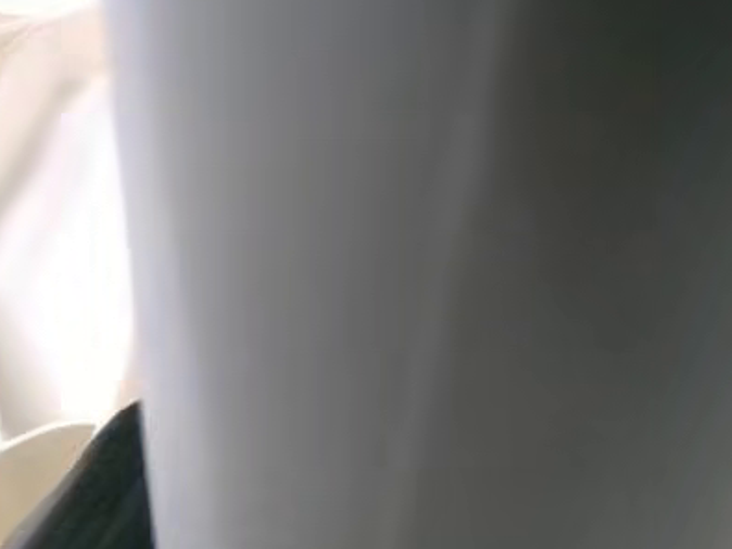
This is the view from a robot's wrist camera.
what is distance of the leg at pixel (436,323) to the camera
Close to 4.0 cm.
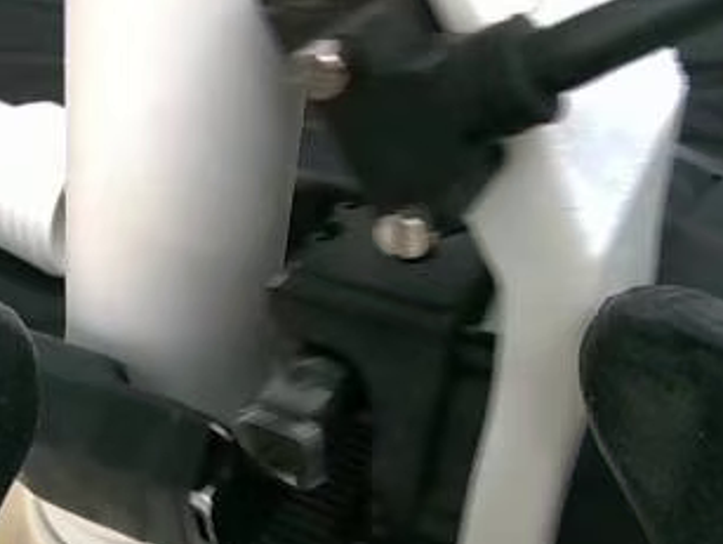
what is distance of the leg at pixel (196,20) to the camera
Close to 13.3 cm.
